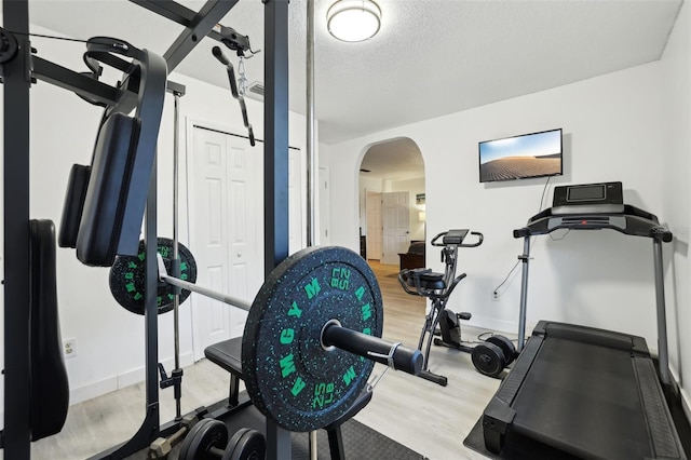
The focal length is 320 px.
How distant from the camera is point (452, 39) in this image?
7.13ft

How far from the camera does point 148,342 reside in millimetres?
1629

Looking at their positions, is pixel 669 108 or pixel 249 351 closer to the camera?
pixel 249 351

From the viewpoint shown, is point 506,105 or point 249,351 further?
point 506,105

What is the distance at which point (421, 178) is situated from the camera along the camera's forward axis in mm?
8844

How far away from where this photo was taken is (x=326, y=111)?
3561 millimetres

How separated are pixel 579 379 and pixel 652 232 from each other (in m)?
1.07

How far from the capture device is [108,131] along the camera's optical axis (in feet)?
2.36

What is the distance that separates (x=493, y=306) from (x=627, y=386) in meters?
1.50

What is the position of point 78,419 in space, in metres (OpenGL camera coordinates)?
(-1.61, -1.14, -1.91)

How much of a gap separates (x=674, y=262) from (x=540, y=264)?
98cm

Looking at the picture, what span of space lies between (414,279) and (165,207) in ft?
6.75

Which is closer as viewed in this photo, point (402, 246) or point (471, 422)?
point (471, 422)

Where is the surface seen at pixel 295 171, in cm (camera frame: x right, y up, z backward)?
(-56, 66, -355)

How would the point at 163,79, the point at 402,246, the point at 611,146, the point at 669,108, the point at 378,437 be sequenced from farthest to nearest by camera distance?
the point at 402,246 → the point at 611,146 → the point at 669,108 → the point at 378,437 → the point at 163,79

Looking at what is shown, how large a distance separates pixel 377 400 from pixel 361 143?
3.49 metres

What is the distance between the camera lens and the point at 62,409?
102 cm

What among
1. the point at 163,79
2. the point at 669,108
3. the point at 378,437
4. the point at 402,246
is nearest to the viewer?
the point at 163,79

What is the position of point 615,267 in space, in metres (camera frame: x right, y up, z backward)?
(2.32, -0.32, -2.71)

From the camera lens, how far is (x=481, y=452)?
160cm

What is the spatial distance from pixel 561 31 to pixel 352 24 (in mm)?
1436

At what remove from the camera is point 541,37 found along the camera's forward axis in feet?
7.13

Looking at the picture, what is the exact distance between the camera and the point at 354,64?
2490mm
